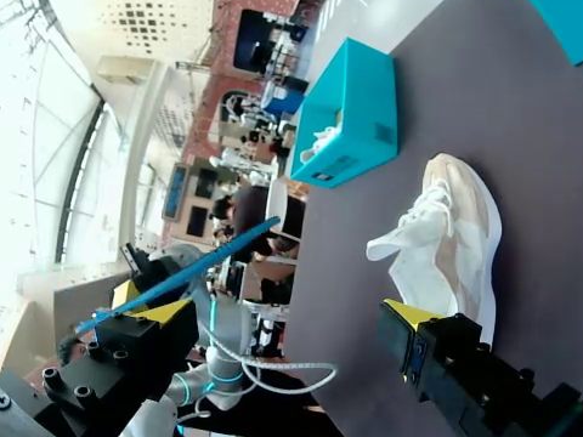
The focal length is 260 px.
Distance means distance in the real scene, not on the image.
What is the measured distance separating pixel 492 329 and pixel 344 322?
397 mm

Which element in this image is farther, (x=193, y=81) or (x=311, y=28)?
(x=193, y=81)

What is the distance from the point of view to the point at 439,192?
273mm

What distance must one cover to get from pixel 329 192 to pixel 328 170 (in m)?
0.182

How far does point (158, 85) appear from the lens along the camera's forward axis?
18.653 feet

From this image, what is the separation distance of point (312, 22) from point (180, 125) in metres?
4.677

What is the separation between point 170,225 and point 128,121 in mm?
3400

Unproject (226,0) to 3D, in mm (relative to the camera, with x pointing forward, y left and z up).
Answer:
(4427, 1588, 5340)

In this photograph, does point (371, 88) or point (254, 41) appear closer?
point (371, 88)

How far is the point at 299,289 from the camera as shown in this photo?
92.8 cm

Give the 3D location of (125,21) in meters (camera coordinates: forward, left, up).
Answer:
(4.308, 4.579, 5.407)

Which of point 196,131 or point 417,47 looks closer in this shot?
point 417,47

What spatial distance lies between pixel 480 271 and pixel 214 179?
683.4cm

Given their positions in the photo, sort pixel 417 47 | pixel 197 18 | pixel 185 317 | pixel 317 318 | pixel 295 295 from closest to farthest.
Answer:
pixel 185 317
pixel 417 47
pixel 317 318
pixel 295 295
pixel 197 18

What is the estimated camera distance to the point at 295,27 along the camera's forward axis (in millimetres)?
4902

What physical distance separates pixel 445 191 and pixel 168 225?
289.92 inches

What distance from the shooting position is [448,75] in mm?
353

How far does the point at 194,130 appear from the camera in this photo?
629.5cm

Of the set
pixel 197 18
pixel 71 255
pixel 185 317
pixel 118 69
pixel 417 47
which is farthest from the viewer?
pixel 71 255

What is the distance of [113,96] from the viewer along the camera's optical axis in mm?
5781

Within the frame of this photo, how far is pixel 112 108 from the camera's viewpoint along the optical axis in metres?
6.046

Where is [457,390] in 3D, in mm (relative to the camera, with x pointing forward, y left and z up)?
(45, -43, -45)

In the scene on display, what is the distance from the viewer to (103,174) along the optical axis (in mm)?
6182
